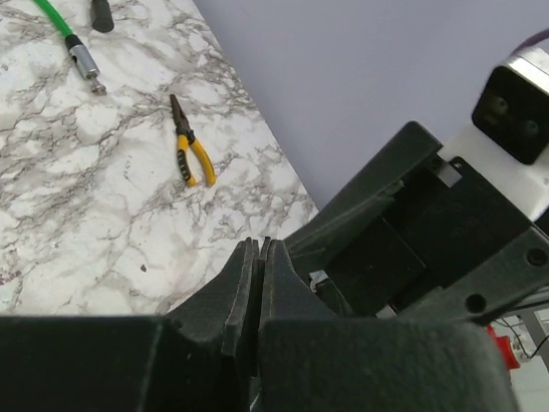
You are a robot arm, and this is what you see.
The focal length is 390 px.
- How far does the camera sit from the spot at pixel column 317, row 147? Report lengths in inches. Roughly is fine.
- 33 inches
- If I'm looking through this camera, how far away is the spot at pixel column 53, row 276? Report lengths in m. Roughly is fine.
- 0.40 metres
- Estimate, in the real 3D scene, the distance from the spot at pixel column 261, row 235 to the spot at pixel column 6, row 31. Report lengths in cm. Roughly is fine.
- 45 centimetres
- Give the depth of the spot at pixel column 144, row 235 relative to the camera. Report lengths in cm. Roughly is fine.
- 50 centimetres
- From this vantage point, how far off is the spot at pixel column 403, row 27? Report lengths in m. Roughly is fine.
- 0.68 metres
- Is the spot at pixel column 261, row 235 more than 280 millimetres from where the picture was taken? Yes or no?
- yes
